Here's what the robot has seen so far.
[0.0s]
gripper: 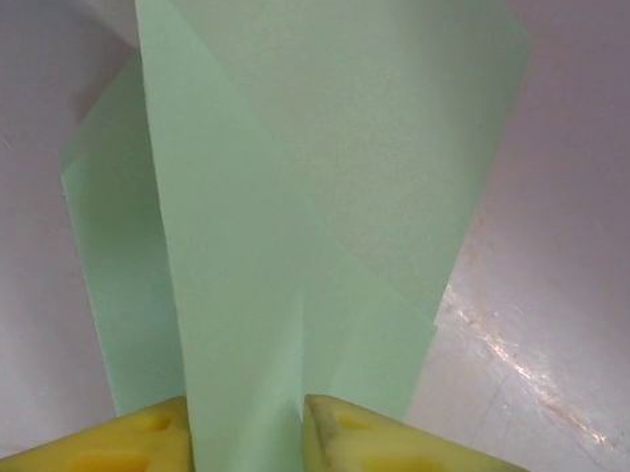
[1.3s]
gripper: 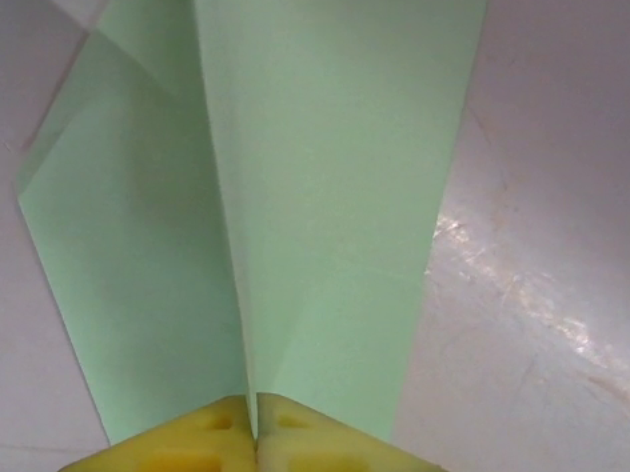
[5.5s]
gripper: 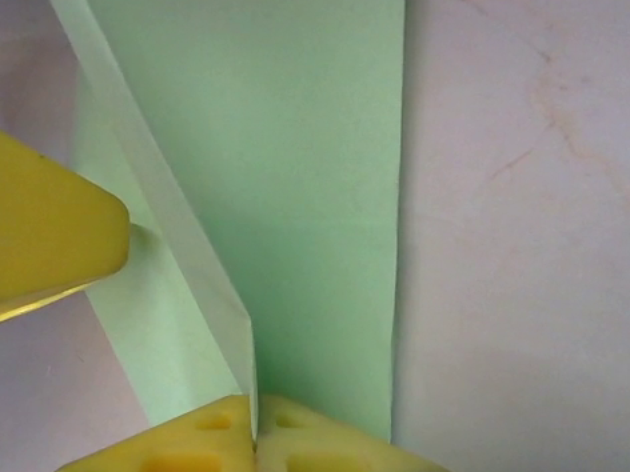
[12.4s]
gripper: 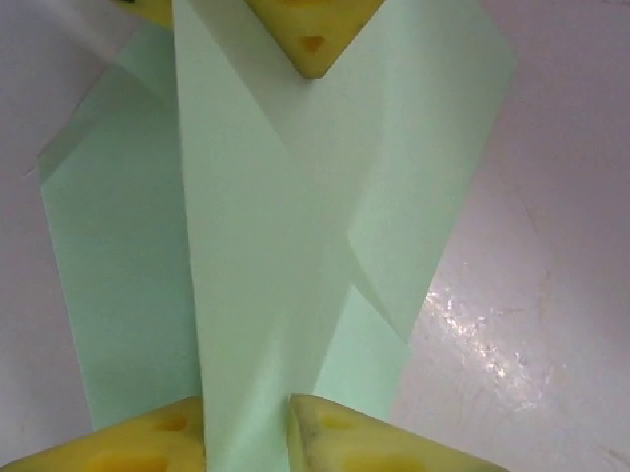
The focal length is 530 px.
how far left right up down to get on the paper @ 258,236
Right 0 millimeters and up 24 millimeters
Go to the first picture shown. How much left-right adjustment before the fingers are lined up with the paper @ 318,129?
Right 16 millimeters
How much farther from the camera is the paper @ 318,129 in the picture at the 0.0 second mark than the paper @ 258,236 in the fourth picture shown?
26 millimeters
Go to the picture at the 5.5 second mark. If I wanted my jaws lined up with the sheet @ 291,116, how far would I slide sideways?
Right 6 millimeters
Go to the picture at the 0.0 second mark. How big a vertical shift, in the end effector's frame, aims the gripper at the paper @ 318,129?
Up 37 millimeters
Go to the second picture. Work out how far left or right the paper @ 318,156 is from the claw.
Right 15 millimeters
